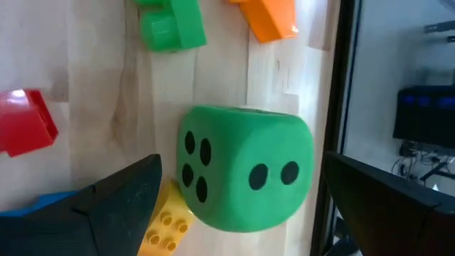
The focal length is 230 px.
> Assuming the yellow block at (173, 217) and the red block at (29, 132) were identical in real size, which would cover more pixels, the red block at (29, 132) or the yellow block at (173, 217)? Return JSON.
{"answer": "the red block"}
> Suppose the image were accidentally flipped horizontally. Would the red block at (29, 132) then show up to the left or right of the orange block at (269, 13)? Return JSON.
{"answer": "right"}
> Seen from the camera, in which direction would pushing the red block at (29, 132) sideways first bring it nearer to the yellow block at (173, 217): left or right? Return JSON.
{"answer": "right"}
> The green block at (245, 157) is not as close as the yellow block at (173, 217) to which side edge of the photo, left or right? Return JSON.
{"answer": "left"}
